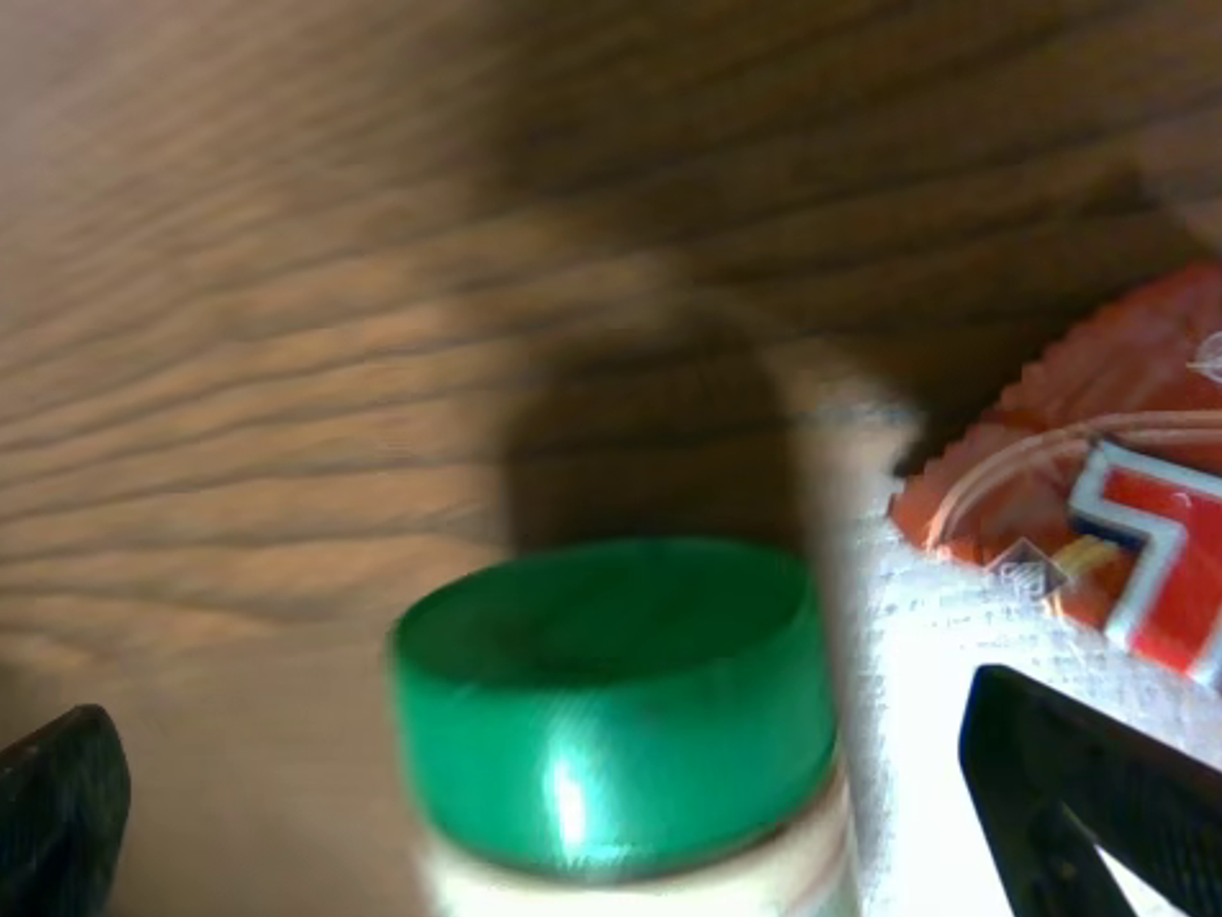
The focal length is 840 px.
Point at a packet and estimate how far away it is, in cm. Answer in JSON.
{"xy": [1141, 486], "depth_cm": 10.6}
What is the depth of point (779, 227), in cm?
13.8
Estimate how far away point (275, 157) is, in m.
0.177
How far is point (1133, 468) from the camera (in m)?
0.107
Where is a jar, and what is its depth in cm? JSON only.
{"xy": [617, 717], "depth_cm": 9.7}
